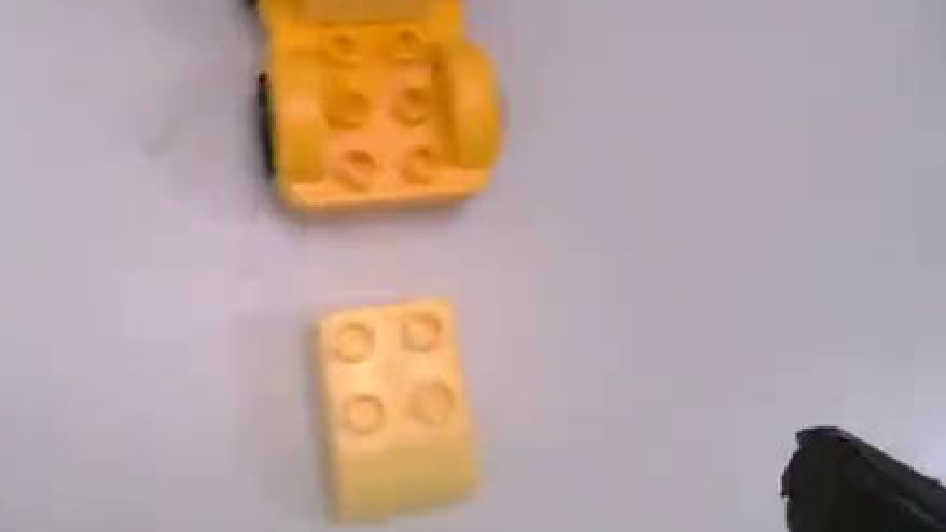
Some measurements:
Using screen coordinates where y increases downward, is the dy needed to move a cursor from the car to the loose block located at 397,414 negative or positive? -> positive
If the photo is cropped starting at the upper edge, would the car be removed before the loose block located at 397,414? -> yes
